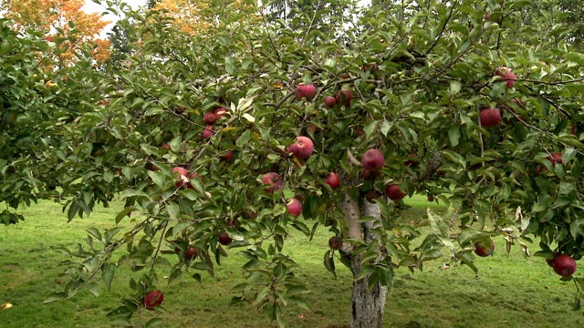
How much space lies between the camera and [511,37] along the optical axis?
745cm

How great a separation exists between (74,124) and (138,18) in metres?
1.19

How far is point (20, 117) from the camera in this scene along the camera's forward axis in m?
3.57

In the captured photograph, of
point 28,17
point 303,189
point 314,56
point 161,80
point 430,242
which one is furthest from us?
point 28,17

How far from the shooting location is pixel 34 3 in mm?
17141

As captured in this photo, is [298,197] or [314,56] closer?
[298,197]

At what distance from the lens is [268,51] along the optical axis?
3771 millimetres

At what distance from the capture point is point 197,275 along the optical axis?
255cm

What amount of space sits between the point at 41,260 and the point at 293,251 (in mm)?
4382

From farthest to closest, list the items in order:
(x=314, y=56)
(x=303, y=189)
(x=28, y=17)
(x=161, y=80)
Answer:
(x=28, y=17)
(x=161, y=80)
(x=314, y=56)
(x=303, y=189)

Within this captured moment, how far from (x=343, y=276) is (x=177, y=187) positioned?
6754 mm

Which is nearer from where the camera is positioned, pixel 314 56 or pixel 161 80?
pixel 314 56

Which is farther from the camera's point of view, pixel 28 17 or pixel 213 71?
pixel 28 17

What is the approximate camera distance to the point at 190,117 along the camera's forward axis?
3086 mm

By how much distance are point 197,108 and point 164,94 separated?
28 centimetres

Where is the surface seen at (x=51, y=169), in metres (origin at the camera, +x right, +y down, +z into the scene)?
(-1.85, 0.04, 4.04)

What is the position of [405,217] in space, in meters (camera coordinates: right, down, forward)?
(2.91, 1.37, 13.46)

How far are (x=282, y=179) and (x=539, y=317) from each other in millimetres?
5648

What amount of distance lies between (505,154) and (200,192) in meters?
1.86

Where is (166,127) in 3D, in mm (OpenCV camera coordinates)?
(-751, -221, 3146)

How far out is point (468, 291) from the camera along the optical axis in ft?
25.3

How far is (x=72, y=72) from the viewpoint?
175 inches

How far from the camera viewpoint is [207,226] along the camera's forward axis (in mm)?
2176
